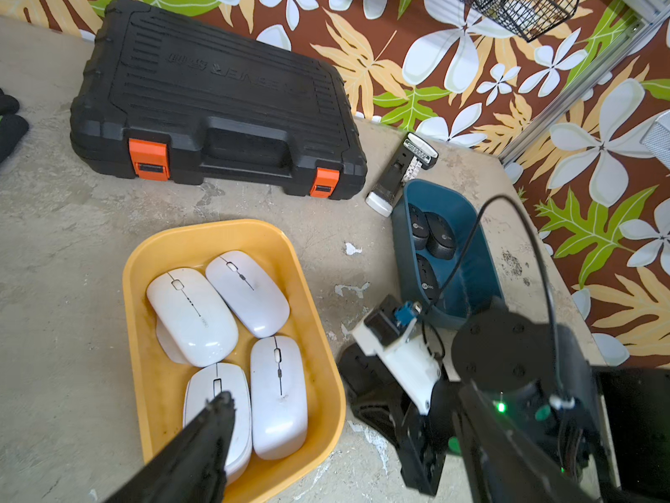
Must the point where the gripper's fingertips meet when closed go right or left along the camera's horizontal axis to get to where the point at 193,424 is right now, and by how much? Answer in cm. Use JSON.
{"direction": "left", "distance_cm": 4.4}

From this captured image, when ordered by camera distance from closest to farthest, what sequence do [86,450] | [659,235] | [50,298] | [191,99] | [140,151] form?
1. [86,450]
2. [50,298]
3. [140,151]
4. [191,99]
5. [659,235]

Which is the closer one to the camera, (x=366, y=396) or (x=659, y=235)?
(x=366, y=396)

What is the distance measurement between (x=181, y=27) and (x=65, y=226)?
0.320 meters

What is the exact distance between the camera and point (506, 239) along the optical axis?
62.8 centimetres

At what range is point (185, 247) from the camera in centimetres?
32.4

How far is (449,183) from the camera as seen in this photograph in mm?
653

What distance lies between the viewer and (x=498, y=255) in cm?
58.7

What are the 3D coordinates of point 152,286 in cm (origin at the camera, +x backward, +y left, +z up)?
(-31.2, 19.1, -3.5)

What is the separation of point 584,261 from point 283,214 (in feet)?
2.403

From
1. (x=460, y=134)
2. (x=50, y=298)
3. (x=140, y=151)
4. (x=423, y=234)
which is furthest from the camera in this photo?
(x=460, y=134)

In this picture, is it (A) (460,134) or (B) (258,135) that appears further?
(A) (460,134)

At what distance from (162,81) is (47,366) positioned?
1.048ft

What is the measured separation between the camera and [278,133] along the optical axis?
0.409 metres

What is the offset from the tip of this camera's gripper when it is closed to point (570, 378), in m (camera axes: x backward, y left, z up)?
(-0.050, -0.122, -0.016)

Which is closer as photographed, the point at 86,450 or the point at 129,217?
the point at 86,450

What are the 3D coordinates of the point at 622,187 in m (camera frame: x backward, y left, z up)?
(-0.590, -0.650, 0.134)

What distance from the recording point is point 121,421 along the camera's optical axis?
0.894 feet

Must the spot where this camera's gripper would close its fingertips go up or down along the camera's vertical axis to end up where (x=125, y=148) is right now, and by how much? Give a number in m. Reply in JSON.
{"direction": "up", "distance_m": 0.158}

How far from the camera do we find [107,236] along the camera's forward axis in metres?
0.341

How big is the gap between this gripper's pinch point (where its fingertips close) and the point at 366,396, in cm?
23.8

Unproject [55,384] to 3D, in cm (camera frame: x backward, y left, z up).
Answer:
(-26.9, 24.7, -11.0)

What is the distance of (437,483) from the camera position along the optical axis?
0.240 meters

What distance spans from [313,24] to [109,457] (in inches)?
24.63

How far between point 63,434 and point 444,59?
78.2cm

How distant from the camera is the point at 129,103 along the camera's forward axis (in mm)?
339

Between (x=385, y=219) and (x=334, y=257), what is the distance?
142 millimetres
